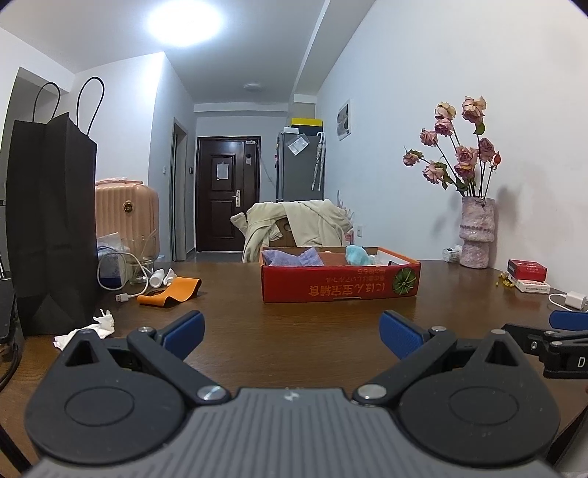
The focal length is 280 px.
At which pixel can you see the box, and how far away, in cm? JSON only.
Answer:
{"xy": [340, 281], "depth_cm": 50.4}

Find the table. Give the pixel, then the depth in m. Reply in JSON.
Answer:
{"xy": [294, 342], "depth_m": 0.354}

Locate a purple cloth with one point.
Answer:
(293, 260)

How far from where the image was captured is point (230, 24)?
1980 millimetres

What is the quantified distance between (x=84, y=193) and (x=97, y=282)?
189 millimetres

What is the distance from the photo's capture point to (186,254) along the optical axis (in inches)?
168.03

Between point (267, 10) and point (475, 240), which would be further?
point (267, 10)

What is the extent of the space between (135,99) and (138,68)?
1.335ft

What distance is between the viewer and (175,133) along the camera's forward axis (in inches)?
138.42

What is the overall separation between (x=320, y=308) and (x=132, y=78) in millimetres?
3282

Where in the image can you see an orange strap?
(171, 291)

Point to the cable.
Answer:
[122, 298]

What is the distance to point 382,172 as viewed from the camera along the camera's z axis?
169.4cm

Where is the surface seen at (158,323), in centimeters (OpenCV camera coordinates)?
(-20.8, 12.1, 37.8)

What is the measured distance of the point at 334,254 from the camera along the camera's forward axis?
0.638 metres

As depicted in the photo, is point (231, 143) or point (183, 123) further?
point (231, 143)

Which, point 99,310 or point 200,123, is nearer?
point 99,310

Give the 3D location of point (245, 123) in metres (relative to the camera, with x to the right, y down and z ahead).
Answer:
(-0.868, -2.203, 4.586)

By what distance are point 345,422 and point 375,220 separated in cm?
188.6

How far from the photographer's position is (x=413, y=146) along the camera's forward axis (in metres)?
1.291

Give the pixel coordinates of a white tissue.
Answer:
[86, 327]

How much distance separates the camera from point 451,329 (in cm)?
37.0

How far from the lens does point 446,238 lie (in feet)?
3.503
